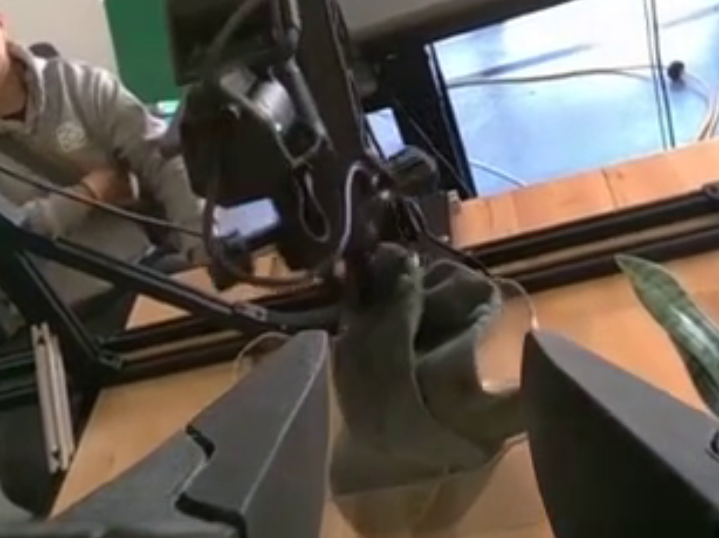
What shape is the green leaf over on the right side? Long and narrow with a pointed tip
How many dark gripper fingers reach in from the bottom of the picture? Two fingers
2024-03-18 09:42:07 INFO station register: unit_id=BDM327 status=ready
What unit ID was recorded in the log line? BDM327
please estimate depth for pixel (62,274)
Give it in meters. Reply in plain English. Relative to the camera, pixel (62,274) sits at a depth of 0.84 meters.
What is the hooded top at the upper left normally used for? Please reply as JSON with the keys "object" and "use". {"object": "hooded top", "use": "worn on the upper body to keep warm"}
